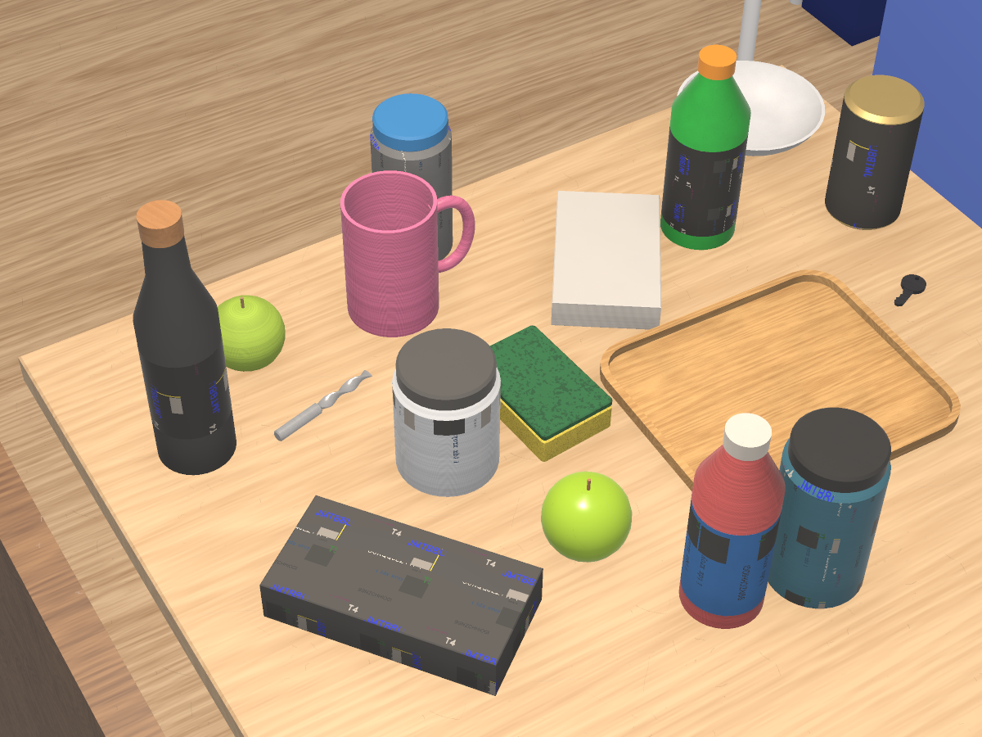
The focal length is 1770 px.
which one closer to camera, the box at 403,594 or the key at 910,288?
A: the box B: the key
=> A
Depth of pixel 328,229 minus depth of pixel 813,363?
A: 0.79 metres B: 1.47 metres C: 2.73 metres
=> B
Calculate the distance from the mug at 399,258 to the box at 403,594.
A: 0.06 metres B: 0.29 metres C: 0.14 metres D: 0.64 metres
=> B
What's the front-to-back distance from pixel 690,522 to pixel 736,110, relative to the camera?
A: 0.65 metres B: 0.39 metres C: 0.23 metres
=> C
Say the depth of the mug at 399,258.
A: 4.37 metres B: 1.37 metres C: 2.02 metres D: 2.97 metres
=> B
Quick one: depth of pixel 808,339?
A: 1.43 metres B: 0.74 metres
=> A
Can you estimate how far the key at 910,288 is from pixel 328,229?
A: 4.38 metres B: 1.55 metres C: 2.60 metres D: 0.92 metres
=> B
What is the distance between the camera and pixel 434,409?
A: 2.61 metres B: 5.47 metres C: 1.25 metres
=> C
